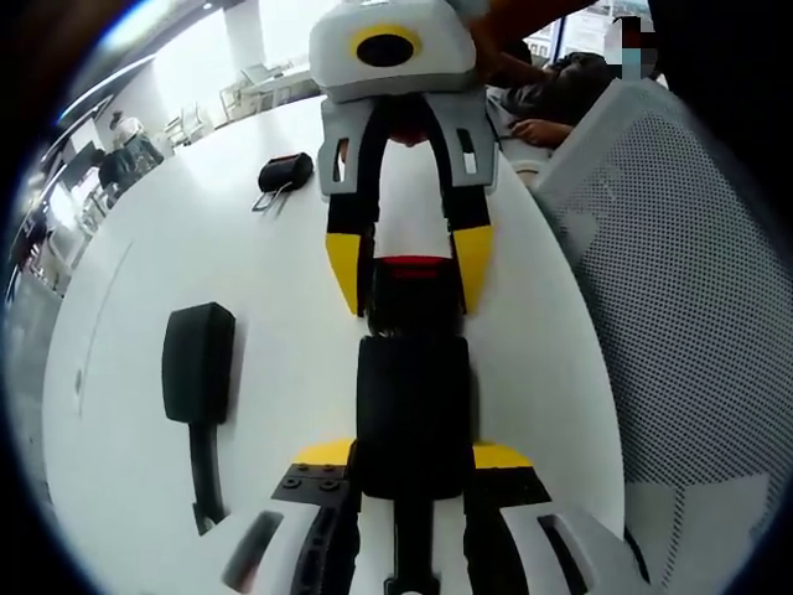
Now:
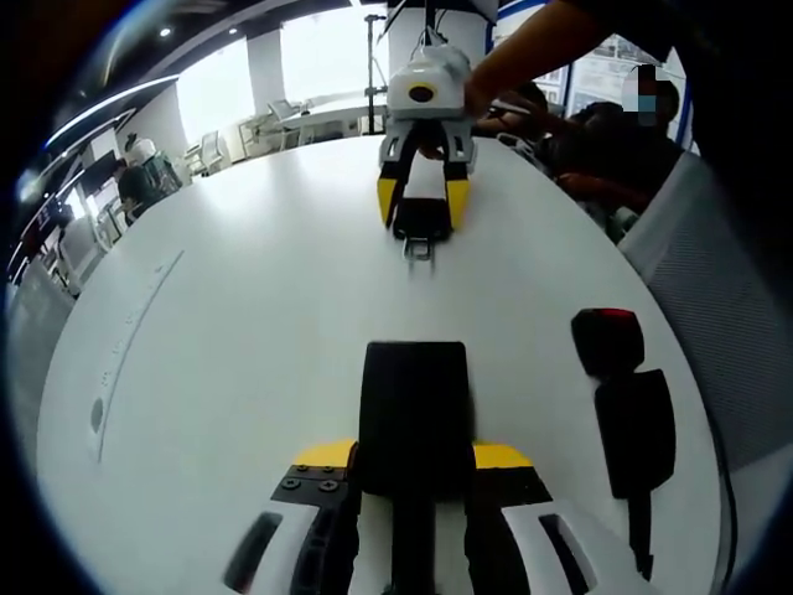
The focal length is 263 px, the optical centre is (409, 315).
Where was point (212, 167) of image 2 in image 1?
[194, 136]
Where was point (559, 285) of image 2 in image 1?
[392, 228]
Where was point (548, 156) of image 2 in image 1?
[514, 104]
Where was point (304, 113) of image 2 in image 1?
[277, 76]
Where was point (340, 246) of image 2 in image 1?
[220, 216]
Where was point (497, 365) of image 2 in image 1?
[280, 312]
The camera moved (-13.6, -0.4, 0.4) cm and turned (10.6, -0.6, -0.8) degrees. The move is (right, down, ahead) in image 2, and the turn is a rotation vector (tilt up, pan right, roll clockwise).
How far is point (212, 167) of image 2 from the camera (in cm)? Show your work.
Same point in image 1: (194, 136)
Lens distortion: too large to triangulate
Depth by eye ≈ 262.3 cm
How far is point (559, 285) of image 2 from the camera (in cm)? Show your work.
Same point in image 1: (392, 228)
Lens distortion: too large to triangulate
Depth by eye ≈ 19.4 cm
